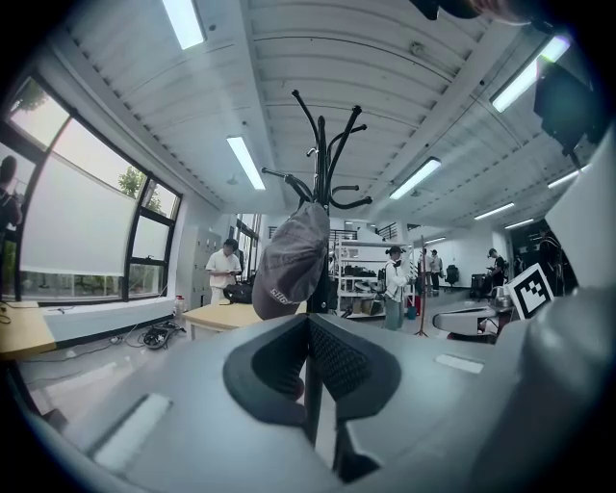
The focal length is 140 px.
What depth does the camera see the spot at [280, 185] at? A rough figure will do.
The depth is 269 centimetres.
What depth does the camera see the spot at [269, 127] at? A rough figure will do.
The depth is 145 centimetres.
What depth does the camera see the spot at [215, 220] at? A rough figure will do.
The depth is 347 centimetres.
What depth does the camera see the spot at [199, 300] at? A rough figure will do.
The depth is 240 centimetres.
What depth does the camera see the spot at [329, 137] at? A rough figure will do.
The depth is 167 centimetres.
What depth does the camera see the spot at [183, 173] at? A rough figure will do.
The depth is 207 centimetres.
